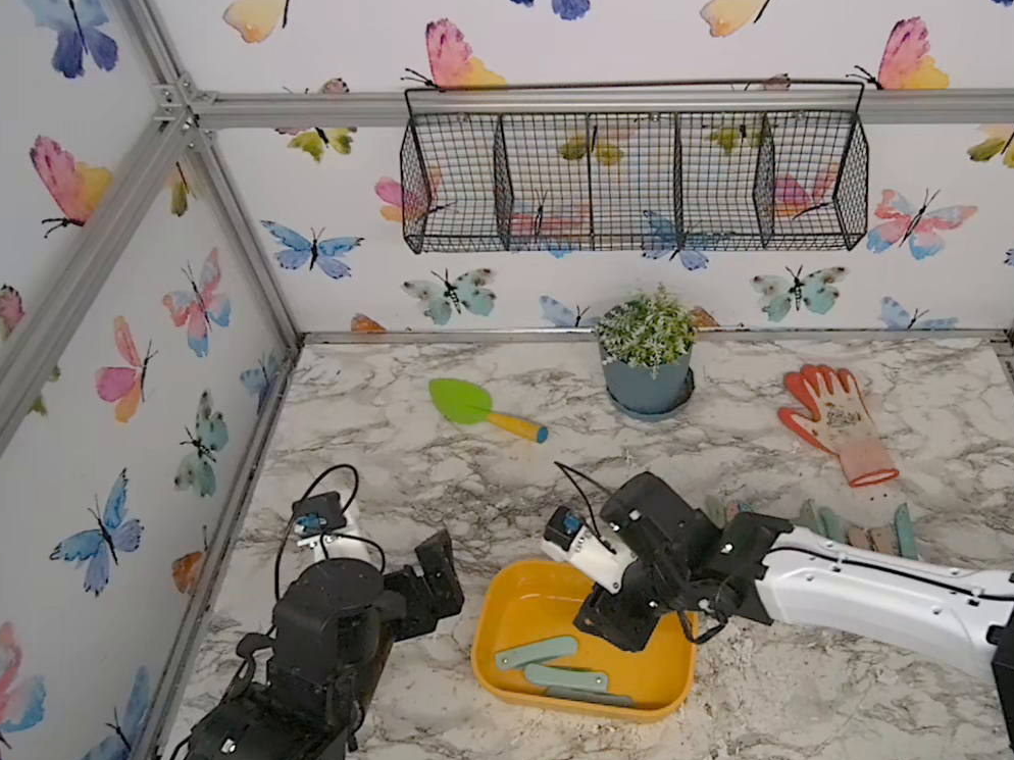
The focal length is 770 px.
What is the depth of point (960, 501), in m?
1.04
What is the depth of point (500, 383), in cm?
117.5
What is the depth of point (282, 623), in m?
0.51
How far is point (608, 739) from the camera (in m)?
0.85
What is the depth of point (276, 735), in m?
0.49
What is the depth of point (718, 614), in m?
0.62
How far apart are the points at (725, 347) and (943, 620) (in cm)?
76.8
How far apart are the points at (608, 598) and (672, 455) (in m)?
0.39
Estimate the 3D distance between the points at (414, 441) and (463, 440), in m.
0.07
